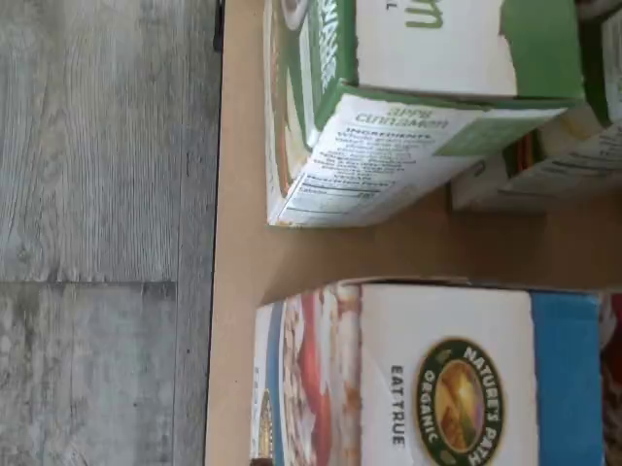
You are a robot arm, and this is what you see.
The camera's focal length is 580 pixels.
**Question:** What depth does the camera see point column 458, row 158 at? I need it in mm.
**Answer:** Roughly 198 mm

**Question:** What's the camera-distance offset of point column 70, row 83 beyond the green box seen at column 408, row 108? I need it in mm.
**Answer:** Roughly 265 mm

**Question:** If I drew a straight line from point column 70, row 83 to the green box seen at column 408, row 108, how long would it be? I need it in mm.
**Answer:** Roughly 340 mm

**Question:** Tell me if point column 344, row 303 is beyond 97 mm from the camera. Yes or no?
**Answer:** Yes

**Question:** Give the depth of point column 119, row 246 relative to the camera. I need it in mm.
**Answer:** Roughly 403 mm

**Question:** Compute the norm of the vector from point column 119, row 246 to point column 269, row 392. I need it in mm.
**Answer:** Roughly 211 mm

